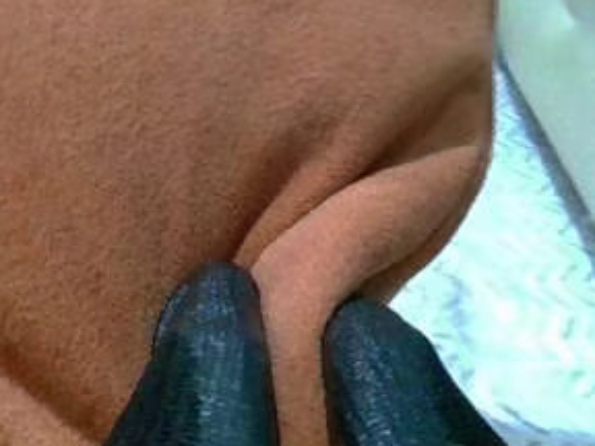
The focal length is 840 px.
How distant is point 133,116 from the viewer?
0.332 ft

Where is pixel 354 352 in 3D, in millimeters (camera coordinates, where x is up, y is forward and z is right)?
(-12, 80, 5)

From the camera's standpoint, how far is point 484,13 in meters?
0.120

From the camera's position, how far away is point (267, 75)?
104 millimetres

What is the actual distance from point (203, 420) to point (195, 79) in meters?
0.050

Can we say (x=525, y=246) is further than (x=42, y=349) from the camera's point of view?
Yes

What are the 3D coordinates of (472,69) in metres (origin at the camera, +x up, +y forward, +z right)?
(0.020, 0.115, 0.023)

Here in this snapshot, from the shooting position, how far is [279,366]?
82 millimetres

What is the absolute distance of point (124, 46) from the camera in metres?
0.103

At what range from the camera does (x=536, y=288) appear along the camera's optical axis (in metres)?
0.614

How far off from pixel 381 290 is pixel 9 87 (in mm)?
51

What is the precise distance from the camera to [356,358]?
79 millimetres

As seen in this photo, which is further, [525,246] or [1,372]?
[525,246]

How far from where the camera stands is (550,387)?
523 mm

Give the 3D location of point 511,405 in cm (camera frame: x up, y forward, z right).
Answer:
(-11.0, 50.9, 12.7)

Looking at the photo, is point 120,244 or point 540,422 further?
point 540,422

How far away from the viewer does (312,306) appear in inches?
3.46

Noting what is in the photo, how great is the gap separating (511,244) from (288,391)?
608mm

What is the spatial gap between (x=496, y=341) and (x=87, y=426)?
496mm

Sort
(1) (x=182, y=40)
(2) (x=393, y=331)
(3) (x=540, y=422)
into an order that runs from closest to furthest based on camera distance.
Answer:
(2) (x=393, y=331), (1) (x=182, y=40), (3) (x=540, y=422)

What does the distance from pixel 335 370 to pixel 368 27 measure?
5.0cm

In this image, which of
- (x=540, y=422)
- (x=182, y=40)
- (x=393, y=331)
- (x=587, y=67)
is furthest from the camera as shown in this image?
(x=587, y=67)

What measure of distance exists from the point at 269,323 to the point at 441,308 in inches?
20.53
